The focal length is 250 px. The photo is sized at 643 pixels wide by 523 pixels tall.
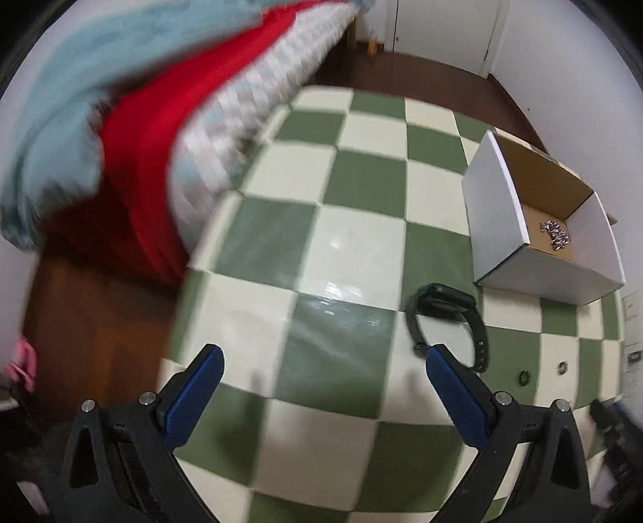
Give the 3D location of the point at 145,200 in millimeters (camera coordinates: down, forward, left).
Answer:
(-92, 241, 225)

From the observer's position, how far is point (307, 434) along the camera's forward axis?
0.465 feet

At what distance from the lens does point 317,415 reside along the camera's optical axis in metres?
0.147

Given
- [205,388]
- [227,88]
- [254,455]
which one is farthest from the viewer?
[227,88]

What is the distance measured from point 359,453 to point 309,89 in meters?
0.430

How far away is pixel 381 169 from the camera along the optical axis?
8.80 inches

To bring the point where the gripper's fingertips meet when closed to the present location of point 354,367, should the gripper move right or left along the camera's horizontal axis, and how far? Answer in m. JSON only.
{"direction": "right", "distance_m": 0.021}

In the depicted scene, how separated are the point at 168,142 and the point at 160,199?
0.229 feet

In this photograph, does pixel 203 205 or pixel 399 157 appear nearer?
pixel 399 157

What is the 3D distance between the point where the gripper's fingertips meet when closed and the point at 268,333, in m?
0.055

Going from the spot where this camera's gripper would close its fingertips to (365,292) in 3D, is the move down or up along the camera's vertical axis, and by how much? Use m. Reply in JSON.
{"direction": "up", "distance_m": 0.021}

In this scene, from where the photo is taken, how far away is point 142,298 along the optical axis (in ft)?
2.025

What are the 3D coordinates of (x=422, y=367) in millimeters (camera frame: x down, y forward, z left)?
(67, 156, -70)

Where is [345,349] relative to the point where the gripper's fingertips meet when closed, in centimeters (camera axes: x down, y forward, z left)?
(1.7, 3.3, -1.5)

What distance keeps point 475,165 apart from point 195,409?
10.52 inches

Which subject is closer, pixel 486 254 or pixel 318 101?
pixel 486 254

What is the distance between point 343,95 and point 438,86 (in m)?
1.429

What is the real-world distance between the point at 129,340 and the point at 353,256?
2.511 ft

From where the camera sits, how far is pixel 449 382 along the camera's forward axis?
0.084m

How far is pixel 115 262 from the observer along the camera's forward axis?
1.455 ft

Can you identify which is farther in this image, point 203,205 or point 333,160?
point 203,205

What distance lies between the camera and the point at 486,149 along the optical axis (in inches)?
6.24

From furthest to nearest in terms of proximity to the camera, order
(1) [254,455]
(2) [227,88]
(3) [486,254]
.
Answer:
1. (2) [227,88]
2. (3) [486,254]
3. (1) [254,455]

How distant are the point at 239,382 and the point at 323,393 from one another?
6.0 cm

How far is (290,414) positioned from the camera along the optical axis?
14.7 centimetres

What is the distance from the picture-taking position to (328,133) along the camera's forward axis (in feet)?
0.810

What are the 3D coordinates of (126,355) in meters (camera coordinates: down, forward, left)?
(0.254, 0.553, 0.613)
